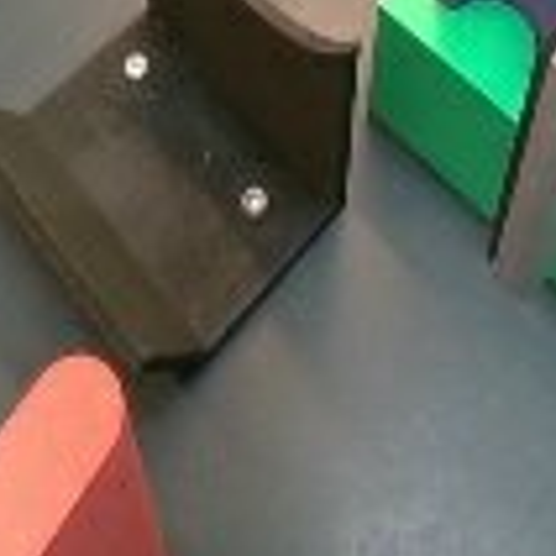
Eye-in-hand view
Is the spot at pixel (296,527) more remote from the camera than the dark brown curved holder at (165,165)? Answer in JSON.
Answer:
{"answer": false}
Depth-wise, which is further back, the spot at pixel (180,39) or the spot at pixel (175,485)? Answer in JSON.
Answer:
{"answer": "spot at pixel (180,39)"}
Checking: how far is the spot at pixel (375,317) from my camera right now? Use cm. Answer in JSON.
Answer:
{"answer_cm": 32.2}
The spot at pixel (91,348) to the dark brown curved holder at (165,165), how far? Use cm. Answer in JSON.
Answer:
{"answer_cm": 6.5}
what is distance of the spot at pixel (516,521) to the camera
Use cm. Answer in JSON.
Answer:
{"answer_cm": 29.0}
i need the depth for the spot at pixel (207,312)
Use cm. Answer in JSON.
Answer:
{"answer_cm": 31.5}
